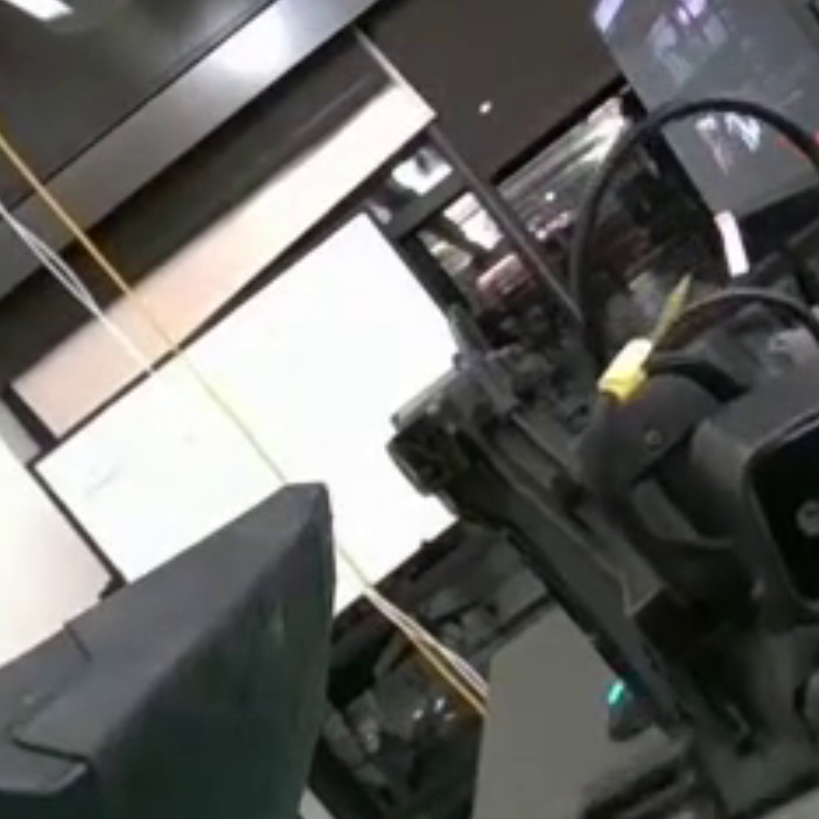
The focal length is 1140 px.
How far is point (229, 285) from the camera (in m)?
3.54
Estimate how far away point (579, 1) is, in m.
3.52
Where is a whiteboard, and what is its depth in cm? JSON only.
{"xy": [337, 348], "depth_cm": 323.3}
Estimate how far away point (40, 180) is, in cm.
350.5
